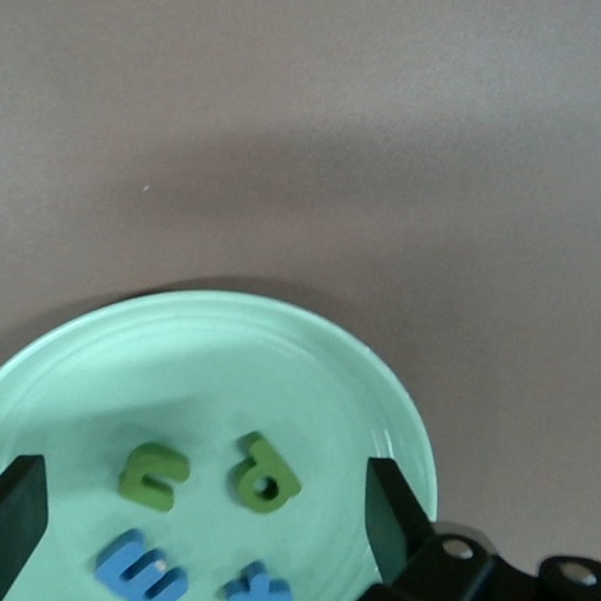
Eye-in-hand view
Which way in the onboard image, up or down, gets the tool pointing at the blue cross-shaped lowercase letter @ [130, 570]? Answer in JSON. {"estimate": "down"}
Which way in the onboard image, up or down, gets the tool pointing at the green plate @ [189, 373]? Answer in JSON. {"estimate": "up"}
Which way in the onboard image, up or down, gets the tool pointing at the blue cross @ [255, 591]? Answer in JSON. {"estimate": "down"}
Along the gripper's pointing direction, how far is the fingertip plane from the blue cross-shaped lowercase letter @ [130, 570]? I need it in inches. Answer in JSON. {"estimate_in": 2.3}
Should the jaws be shifted right to match up with the blue cross-shaped lowercase letter @ [130, 570]? Answer in JSON. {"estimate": false}
Compared with the jaws, is the blue cross @ [255, 591] on the left or the right? Answer in JSON. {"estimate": "right"}
